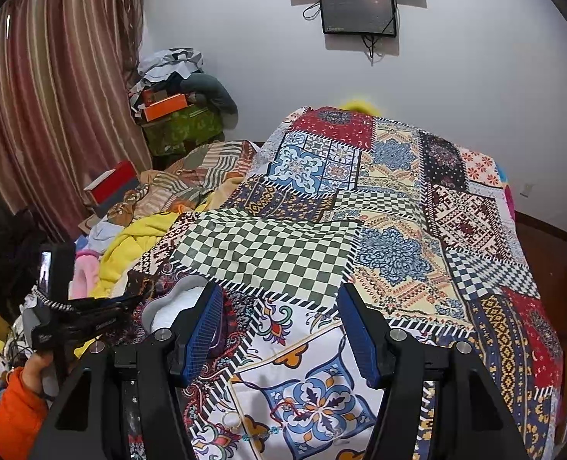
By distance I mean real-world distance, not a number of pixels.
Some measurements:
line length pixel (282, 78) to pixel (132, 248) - 135.6 cm
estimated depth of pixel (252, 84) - 139.0 cm
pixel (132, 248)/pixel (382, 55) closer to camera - Pixel (132, 248)
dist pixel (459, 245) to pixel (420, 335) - 28.4 cm
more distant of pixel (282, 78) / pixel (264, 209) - Pixel (282, 78)
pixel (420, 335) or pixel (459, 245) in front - Pixel (420, 335)
